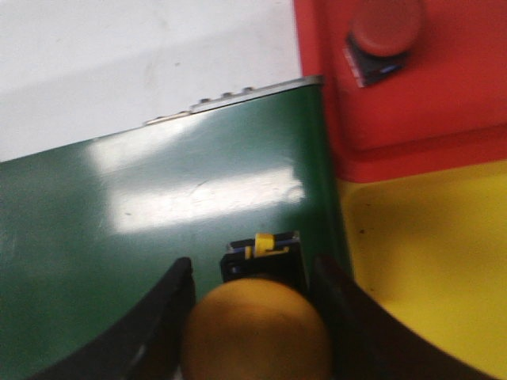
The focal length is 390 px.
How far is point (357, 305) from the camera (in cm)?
8.6
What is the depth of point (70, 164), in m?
0.254
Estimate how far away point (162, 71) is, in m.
0.317
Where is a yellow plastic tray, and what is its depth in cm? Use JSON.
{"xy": [426, 233], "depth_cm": 28.0}
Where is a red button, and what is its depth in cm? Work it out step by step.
Pixel: (386, 25)
Edges: (352, 28), (421, 28)
Size in pixels = 421 − 352 = 69 px
True size ≈ 3.5 cm
Distance from the camera = focal length × true size ÷ size in pixels = 390 × 3.5 ÷ 69 = 19.8 cm
